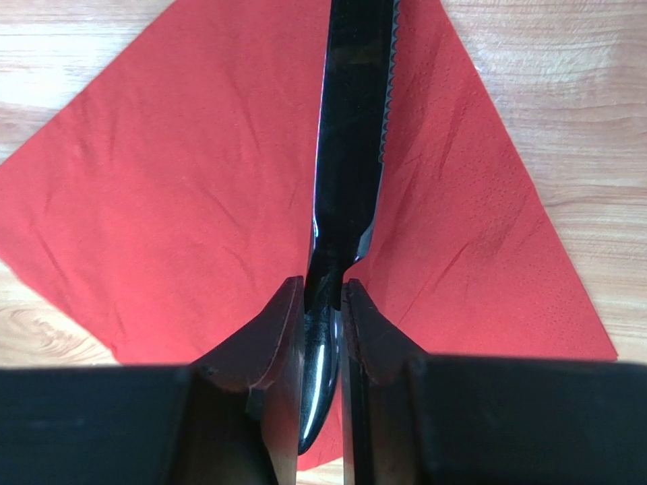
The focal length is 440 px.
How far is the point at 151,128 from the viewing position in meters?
0.151

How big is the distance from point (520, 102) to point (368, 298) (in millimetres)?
78

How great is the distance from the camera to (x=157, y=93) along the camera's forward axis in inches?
5.69

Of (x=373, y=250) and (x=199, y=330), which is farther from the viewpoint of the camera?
(x=199, y=330)

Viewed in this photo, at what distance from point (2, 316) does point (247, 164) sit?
15.4 centimetres

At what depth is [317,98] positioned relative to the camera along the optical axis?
0.140 metres

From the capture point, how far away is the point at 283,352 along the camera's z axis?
0.088 m

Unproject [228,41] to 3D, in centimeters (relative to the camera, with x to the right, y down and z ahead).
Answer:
(-3.0, -6.3, 13.5)

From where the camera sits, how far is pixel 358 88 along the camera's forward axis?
12.0cm

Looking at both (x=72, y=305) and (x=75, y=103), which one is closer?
(x=75, y=103)

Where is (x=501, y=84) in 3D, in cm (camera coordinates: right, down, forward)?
(5.5, -4.9, 13.3)

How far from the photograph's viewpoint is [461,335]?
0.589ft

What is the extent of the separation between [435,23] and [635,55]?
0.059 metres

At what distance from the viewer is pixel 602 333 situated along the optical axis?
0.172 m

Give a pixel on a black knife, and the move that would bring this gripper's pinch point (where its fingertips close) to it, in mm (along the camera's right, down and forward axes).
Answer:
(355, 122), offset (11, -51, -26)

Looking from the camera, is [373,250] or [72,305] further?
[72,305]

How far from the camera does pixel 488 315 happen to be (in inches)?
6.82

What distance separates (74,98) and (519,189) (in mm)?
156
